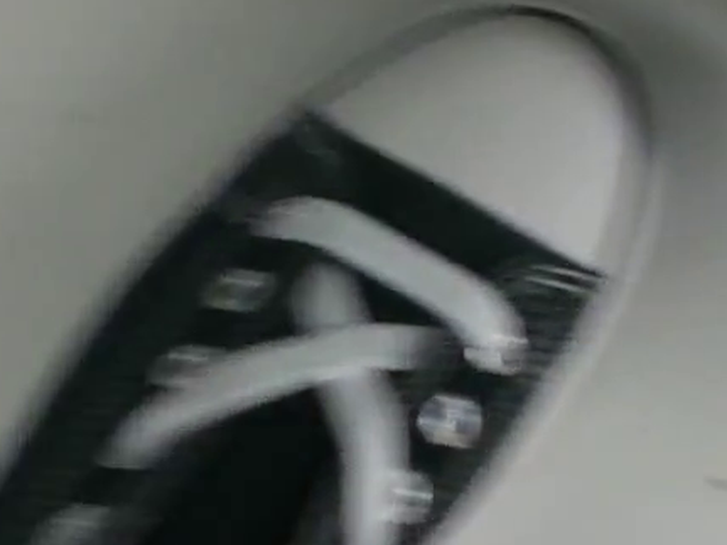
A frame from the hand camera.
The distance from the camera to pixel (44, 31) is 359 mm.
Looking through the camera, pixel (618, 255) is about 347 mm away.
Pixel (614, 449) and pixel (419, 34) are 106 mm apart.
The camera sees pixel (419, 34) at a depth of 360 mm.
